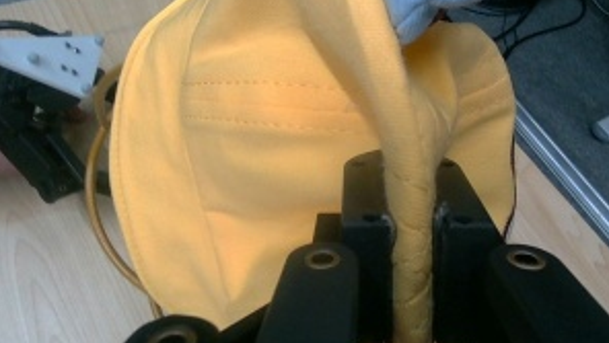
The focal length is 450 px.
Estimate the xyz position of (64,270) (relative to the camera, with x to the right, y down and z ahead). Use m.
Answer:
(-0.192, 0.080, 0.384)

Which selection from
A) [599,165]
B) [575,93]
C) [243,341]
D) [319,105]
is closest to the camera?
[243,341]

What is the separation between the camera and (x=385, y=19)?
81mm

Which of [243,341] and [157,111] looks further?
[157,111]

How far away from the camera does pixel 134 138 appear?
188 mm

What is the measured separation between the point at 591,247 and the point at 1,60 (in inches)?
20.51

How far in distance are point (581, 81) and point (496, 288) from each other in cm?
162.8

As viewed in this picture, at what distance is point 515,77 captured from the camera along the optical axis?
1.371 metres

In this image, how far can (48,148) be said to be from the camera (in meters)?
0.366

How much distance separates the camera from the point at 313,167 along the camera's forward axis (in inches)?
5.38

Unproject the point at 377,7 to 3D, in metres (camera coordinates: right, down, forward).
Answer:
(0.014, -0.030, 0.081)

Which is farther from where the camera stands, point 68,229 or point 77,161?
point 68,229

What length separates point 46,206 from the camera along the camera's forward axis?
0.410 meters

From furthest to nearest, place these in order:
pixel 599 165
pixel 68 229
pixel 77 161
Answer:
pixel 599 165
pixel 68 229
pixel 77 161

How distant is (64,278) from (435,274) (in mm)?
376

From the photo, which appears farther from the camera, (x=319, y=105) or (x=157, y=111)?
(x=157, y=111)

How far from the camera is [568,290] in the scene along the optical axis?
2.38 inches

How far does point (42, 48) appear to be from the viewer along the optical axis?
326 mm

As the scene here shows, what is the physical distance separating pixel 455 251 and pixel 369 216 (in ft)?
0.054

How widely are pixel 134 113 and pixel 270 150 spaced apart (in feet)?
0.249

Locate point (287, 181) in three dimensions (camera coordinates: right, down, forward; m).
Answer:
(-0.005, 0.003, 0.142)

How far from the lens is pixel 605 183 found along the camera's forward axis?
1193 mm
